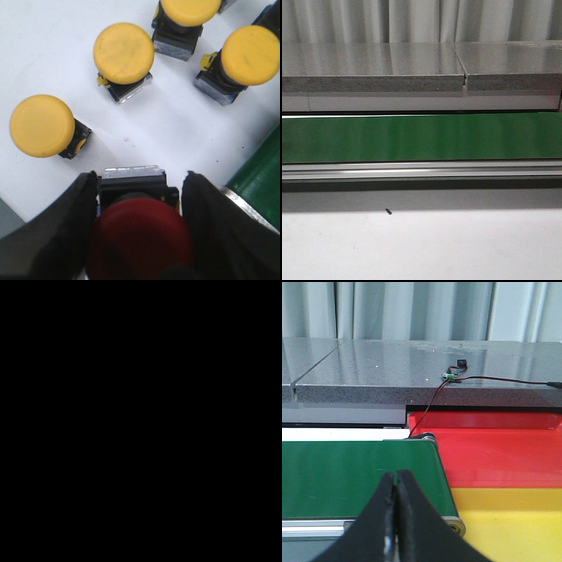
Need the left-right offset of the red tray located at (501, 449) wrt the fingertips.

right: 19 centimetres

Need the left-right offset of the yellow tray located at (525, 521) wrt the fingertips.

right: 16 centimetres

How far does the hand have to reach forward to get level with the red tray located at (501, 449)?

37 centimetres

